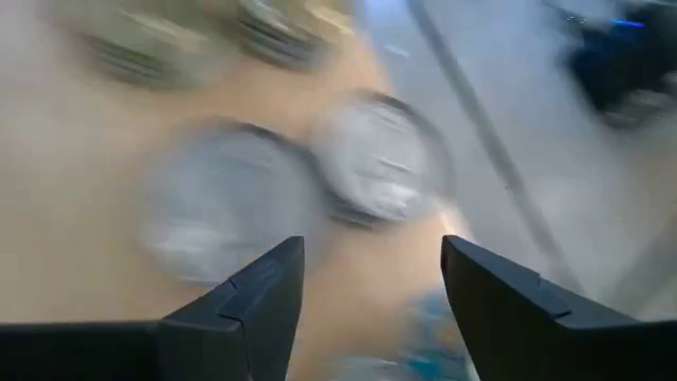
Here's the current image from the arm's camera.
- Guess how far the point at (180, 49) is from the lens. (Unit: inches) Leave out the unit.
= 7.1
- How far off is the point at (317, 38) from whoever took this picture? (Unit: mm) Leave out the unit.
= 224
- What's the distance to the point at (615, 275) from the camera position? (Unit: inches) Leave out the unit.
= 64.7
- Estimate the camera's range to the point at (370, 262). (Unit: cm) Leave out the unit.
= 21.6
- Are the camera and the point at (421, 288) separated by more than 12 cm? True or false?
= true
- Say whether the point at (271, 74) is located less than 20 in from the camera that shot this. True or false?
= true
